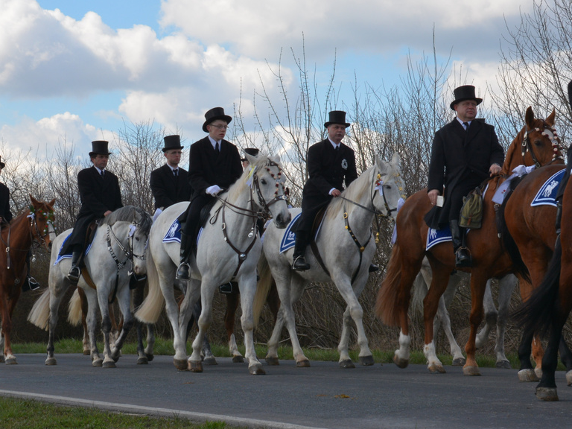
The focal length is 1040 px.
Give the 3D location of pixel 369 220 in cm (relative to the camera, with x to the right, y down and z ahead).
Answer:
(105, 7, 1316)

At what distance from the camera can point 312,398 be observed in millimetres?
9330

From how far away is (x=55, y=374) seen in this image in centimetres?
1359

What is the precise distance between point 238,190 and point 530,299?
526cm

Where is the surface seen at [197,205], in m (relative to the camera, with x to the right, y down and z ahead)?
(-1.17, -0.11, 13.74)

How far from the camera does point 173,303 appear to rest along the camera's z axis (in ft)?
48.2

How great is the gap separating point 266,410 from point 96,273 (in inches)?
293

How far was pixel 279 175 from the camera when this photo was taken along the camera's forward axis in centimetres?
1281

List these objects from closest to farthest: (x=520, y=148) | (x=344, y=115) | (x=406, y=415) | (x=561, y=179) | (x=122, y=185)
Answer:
(x=406, y=415) → (x=561, y=179) → (x=520, y=148) → (x=344, y=115) → (x=122, y=185)

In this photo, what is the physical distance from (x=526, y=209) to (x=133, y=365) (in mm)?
7054

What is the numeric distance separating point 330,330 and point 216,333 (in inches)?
163

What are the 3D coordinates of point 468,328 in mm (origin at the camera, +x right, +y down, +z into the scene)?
(3360, 2096, 19464)

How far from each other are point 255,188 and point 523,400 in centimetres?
512

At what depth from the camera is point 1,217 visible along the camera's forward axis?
17669 millimetres

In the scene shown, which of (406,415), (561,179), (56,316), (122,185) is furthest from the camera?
(122,185)

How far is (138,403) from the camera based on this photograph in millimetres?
9224

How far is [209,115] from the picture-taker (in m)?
14.4

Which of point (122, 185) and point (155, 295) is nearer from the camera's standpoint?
point (155, 295)

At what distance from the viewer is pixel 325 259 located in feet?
44.4

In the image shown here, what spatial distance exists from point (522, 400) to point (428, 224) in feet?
13.7

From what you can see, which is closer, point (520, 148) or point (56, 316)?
point (520, 148)

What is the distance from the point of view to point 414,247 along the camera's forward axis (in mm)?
12992
